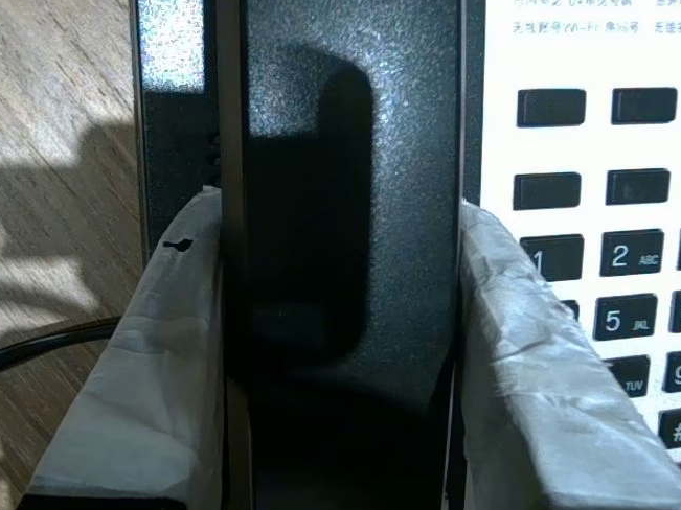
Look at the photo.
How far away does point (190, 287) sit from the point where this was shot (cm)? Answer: Approximately 11.1 cm
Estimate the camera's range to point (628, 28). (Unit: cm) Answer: Approximately 15.0 cm
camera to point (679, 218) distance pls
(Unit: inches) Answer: Approximately 6.5 in
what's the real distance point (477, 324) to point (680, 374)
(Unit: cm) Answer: Approximately 8.8 cm
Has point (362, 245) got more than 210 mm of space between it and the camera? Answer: No
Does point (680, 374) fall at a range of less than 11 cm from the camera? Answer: No
